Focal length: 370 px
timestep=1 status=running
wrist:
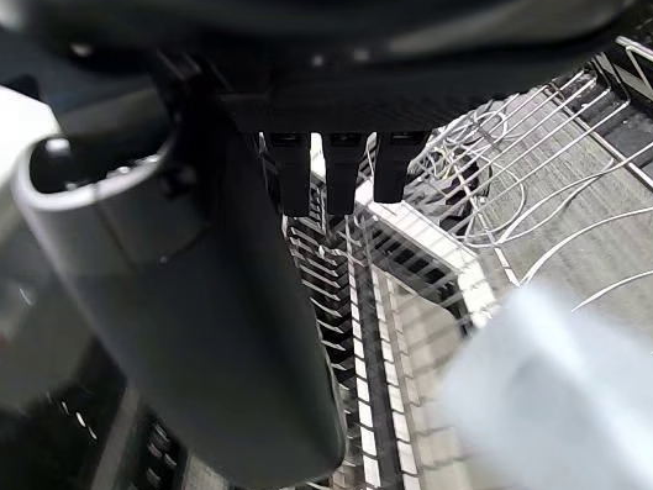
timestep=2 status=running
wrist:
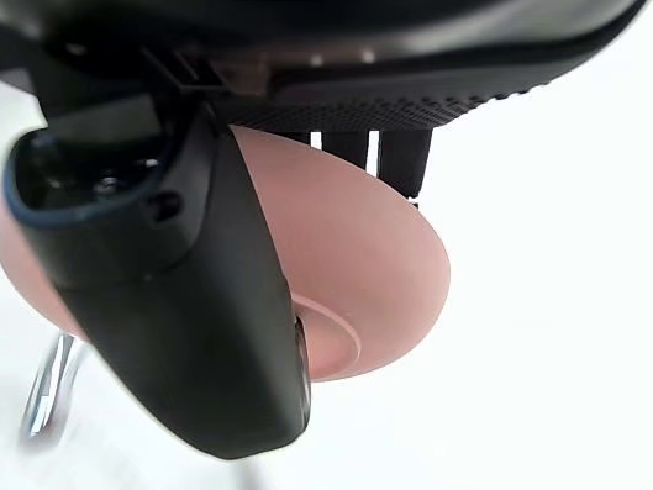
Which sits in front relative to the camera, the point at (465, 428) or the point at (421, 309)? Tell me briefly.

That's the point at (421, 309).

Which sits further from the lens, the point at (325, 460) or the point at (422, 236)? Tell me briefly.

The point at (325, 460) is the more distant one.

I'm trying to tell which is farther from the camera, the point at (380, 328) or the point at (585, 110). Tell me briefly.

The point at (585, 110) is the more distant one.

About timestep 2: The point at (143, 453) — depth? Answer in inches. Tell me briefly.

The camera is 17.7 inches from the point at (143, 453).

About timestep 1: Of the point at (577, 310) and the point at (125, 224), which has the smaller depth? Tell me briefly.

The nearer one is the point at (125, 224).

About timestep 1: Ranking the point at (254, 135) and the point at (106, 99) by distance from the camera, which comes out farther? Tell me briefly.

The point at (254, 135), by depth.

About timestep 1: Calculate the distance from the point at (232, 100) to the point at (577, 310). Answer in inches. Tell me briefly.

Approximately 6.5 inches.

